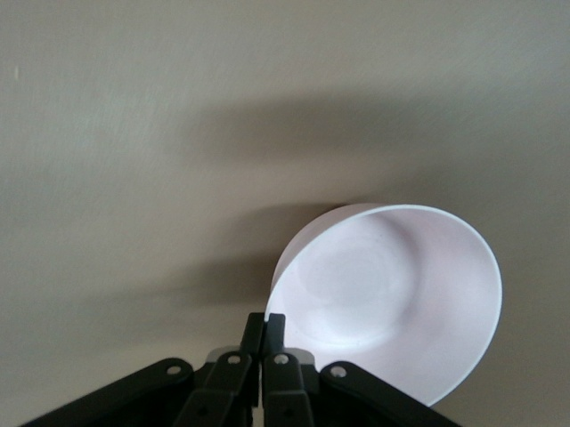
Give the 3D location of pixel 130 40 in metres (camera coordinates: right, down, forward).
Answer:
(-0.075, -0.084, 0.163)

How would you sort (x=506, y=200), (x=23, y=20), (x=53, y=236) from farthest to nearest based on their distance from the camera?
(x=506, y=200) > (x=53, y=236) > (x=23, y=20)

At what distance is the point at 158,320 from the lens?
7.86 inches

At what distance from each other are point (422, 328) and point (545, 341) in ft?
0.363

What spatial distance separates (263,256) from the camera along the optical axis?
0.646 feet

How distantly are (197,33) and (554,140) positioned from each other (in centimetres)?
20.4

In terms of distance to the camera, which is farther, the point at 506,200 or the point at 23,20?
the point at 506,200

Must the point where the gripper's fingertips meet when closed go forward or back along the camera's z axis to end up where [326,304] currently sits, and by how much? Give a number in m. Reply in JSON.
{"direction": "forward", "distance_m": 0.031}

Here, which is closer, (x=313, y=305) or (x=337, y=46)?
(x=337, y=46)

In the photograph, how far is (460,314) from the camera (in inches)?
6.85

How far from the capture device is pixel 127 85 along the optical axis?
0.167 m

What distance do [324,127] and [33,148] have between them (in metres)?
0.147

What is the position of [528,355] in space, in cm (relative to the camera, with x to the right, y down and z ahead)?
(16.4, 9.4, 23.2)

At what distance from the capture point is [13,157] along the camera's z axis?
170 mm

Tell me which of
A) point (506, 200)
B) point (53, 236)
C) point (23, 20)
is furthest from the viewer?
point (506, 200)

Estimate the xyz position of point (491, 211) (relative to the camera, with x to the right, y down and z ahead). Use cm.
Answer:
(12.1, -0.4, 20.3)

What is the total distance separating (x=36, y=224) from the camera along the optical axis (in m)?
0.179

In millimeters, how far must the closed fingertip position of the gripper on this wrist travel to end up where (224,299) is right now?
47

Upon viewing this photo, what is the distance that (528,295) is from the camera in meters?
0.221

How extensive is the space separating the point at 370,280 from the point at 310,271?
3.5 cm

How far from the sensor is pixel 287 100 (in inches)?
6.95

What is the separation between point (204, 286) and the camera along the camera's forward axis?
19.7cm

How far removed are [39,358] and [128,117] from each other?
14.9 cm

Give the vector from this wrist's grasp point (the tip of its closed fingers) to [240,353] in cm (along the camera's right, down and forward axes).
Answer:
(-0.7, -1.2, -3.9)

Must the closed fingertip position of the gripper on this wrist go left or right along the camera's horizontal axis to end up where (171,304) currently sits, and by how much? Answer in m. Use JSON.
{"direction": "left", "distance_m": 0.057}

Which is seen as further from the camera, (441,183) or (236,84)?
(441,183)
